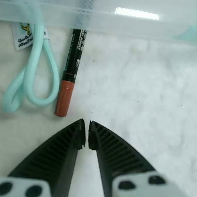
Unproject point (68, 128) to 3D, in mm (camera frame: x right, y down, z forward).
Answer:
(-20, 21, 124)

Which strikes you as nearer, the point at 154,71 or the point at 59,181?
the point at 59,181

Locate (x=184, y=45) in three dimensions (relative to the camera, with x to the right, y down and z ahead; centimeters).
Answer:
(8.3, -5.1, 17.9)

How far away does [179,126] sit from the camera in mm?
175

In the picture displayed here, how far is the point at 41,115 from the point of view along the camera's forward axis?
152mm

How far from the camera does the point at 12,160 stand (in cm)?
14.6

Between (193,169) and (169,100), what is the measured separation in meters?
0.069

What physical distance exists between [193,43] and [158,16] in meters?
0.043

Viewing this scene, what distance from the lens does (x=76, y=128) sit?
12.5 cm

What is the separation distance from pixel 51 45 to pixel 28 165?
0.104 metres

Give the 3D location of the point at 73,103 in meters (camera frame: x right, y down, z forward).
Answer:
(-0.022, 0.004, 0.160)

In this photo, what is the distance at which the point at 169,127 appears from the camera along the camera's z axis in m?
0.173

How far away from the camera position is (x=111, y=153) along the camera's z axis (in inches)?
3.97

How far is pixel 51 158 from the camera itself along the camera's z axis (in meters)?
0.096

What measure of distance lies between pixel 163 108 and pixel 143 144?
3.8 cm

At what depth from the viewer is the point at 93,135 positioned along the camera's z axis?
126 millimetres

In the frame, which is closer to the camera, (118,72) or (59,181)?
(59,181)

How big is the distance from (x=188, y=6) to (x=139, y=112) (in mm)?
112

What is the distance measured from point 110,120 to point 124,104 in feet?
0.063

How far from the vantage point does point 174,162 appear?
0.566 feet
